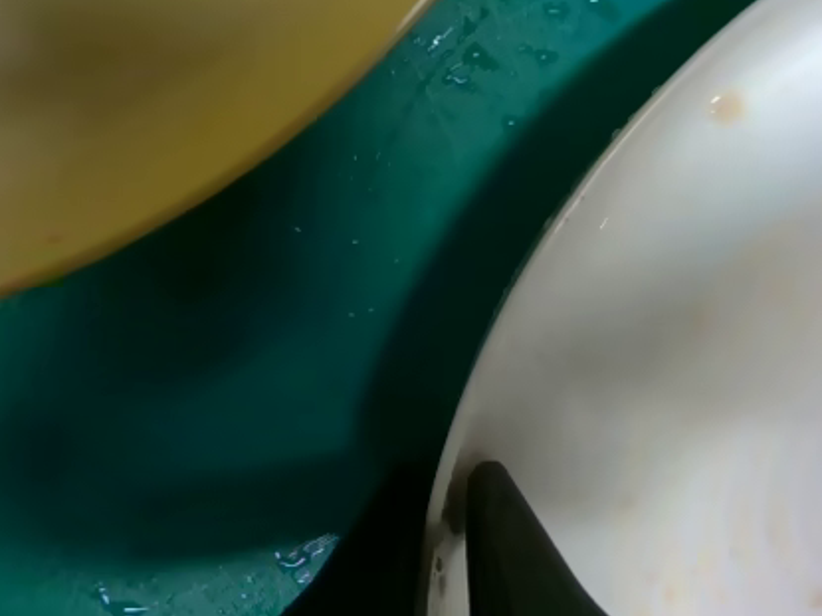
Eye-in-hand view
How far ahead, along the approach direction, is the white plate at (771, 401) from the gripper fingers? Report lengths in cm. Digits only.
Answer: 1.4
Looking at the image, how far left or right of the fingertips is the white plate at (771, 401)? Report lengths in cm.
Answer: 5.4 to the right
